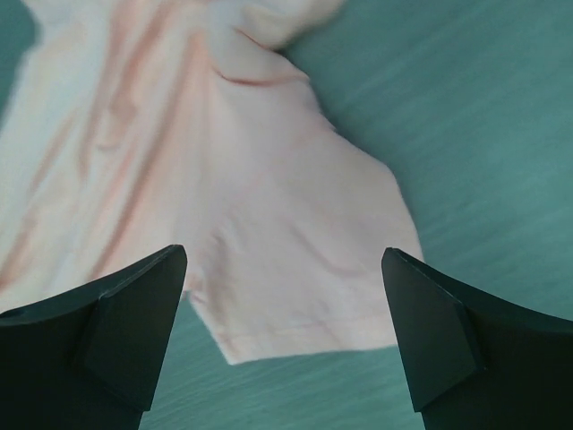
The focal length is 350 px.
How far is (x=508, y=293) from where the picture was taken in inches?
9.05

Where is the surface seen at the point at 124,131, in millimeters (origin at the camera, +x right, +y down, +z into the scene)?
(-144, -73, 306)

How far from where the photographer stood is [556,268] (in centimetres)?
21.9

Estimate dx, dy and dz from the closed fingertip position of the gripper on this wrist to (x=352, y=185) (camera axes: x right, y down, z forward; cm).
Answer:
(4.9, -3.8, 10.1)

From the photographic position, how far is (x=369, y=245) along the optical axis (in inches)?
9.98

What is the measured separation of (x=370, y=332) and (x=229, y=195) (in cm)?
15.2

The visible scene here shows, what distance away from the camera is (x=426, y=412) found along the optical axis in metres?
0.103

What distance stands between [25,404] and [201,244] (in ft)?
0.767

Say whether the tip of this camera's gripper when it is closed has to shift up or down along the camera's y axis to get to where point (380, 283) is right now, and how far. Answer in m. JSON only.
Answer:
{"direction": "down", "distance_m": 0.032}

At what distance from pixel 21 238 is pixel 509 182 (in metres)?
0.452

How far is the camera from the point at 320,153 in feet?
0.835

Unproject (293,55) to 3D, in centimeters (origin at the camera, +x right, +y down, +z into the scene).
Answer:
(0.4, -11.4, 24.9)

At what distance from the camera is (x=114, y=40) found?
29.4 centimetres

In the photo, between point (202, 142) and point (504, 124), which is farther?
point (202, 142)

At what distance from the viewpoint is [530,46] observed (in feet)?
0.673

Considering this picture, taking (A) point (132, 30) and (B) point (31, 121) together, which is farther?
(B) point (31, 121)

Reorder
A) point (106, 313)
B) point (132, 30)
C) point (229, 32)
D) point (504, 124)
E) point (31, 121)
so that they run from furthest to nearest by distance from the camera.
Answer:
point (31, 121)
point (132, 30)
point (229, 32)
point (504, 124)
point (106, 313)

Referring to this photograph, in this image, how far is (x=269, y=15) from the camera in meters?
0.250

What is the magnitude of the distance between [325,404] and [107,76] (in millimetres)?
334

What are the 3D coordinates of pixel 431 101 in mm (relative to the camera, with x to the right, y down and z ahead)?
(94, -73, 226)

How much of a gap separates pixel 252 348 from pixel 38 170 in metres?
0.274

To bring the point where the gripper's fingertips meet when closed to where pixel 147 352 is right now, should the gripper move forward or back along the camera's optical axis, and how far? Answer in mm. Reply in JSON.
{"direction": "back", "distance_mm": 37}

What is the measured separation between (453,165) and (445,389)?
171 millimetres

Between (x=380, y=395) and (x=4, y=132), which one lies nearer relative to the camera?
(x=380, y=395)

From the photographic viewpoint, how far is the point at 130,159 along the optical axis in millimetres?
308

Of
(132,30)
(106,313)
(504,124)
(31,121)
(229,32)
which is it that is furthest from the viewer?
(31,121)

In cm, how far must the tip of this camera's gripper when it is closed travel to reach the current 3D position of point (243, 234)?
13.8
